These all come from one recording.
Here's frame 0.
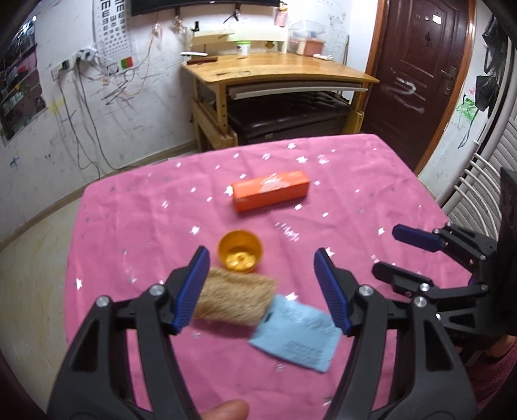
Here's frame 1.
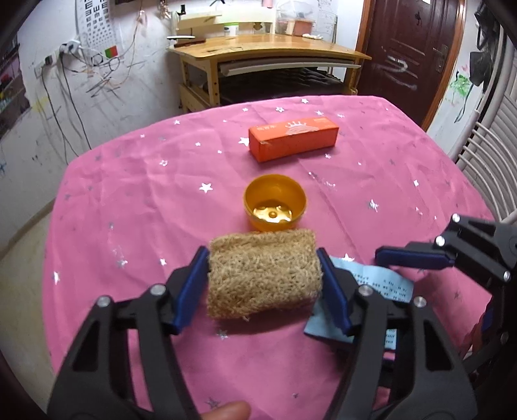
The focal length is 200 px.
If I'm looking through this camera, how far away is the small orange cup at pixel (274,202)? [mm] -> 148 millimetres.
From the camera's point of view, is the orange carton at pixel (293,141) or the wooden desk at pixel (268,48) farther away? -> The wooden desk.
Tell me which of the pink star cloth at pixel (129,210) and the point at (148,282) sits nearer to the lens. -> The point at (148,282).
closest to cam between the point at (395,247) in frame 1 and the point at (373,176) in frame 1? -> The point at (395,247) in frame 1.
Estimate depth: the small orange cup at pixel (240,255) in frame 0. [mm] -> 192 millimetres.
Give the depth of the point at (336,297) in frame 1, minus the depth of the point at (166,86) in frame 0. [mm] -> -968 millimetres.
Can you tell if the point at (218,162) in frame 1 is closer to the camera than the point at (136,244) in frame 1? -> Nope.
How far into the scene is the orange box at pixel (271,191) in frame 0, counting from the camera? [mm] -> 220 millimetres.
